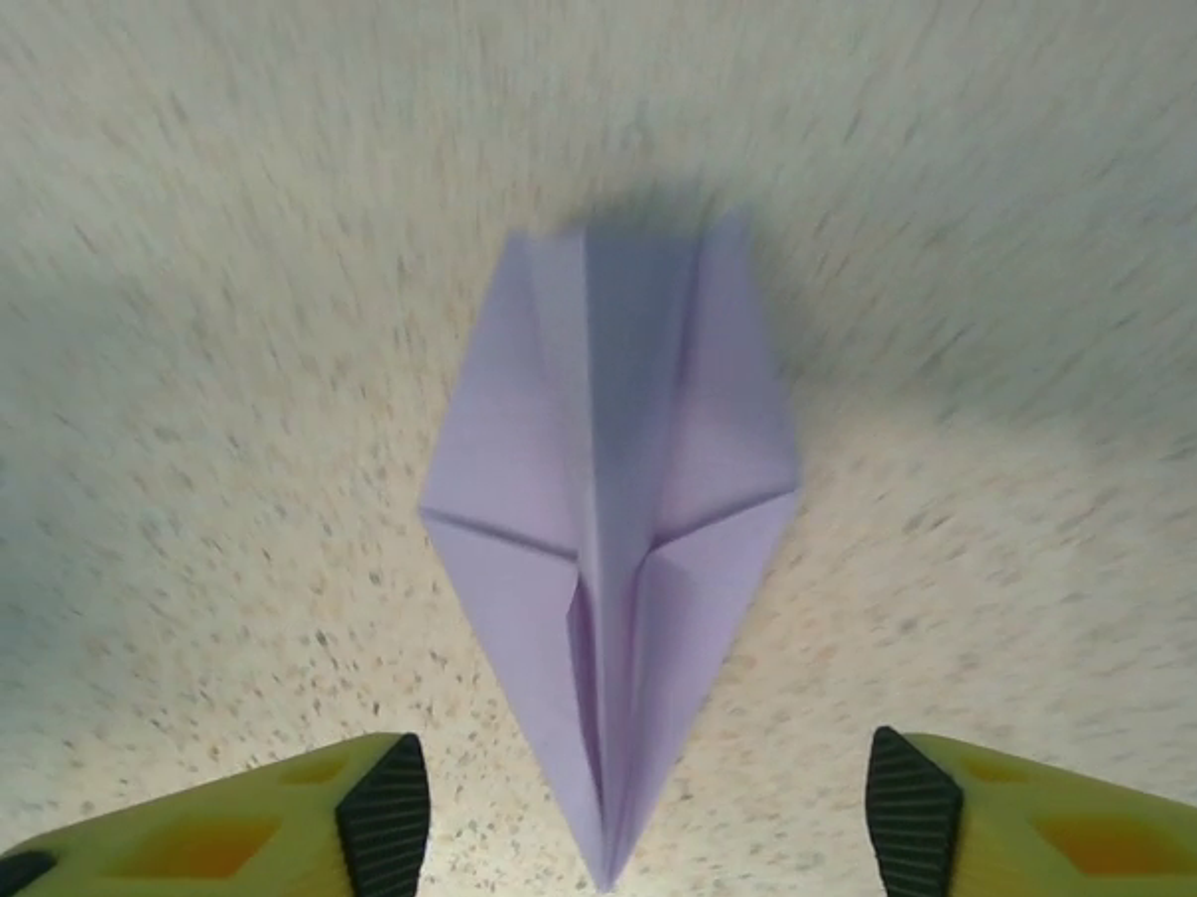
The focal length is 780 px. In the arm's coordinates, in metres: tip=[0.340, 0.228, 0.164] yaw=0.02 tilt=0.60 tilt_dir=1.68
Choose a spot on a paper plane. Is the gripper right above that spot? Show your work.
Paper plane: at (616, 576)
Going straight down, the gripper lands at: (679, 662)
Offset right in the image: about -0.017 m
Offset up in the image: about 0.027 m
Image right, in the arm's axes = (cos(yaw), sin(yaw)) = (cos(0.02), sin(0.02)) = (1.000, 0.020)
Image up, in the arm's axes = (-sin(yaw), cos(yaw)) = (-0.020, 1.000)
Move = offset right * image right + offset up * image up = -0.017 * (1.000, 0.020) + 0.027 * (-0.020, 1.000) = (-0.018, 0.027) m
New position = tip + move = (0.340, 0.228) + (-0.018, 0.027) = (0.322, 0.255) m
Distance to move = sqrt((-0.018)^2 + 0.027^2) = 0.032 m
Lined up (within 0.02 m)? 0.032 >= 0.02, so no
